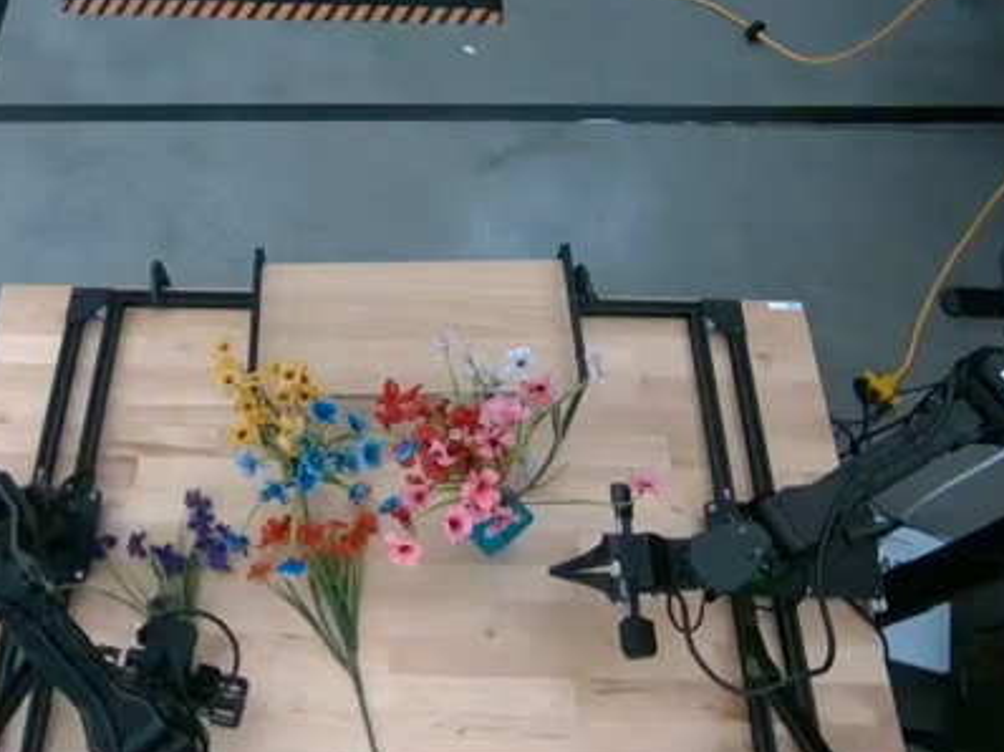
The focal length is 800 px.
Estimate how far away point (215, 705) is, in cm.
89.4
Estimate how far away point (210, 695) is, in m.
0.901
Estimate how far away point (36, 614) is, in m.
0.659
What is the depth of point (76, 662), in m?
0.685
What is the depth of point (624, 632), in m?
0.840
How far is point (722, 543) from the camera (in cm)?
76.6
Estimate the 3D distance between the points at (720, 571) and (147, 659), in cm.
59.4
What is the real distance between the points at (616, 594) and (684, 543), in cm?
9.0
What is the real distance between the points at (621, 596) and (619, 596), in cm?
0.3
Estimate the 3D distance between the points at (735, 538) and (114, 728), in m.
0.597
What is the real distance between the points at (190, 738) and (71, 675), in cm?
14.9
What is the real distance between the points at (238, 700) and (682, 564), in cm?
50.4
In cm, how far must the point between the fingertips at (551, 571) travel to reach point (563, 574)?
1.7
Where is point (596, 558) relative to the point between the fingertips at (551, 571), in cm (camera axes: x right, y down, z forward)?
4.4, -1.9, -2.8
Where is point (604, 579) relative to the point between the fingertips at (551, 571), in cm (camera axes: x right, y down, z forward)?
4.9, 0.1, -4.3
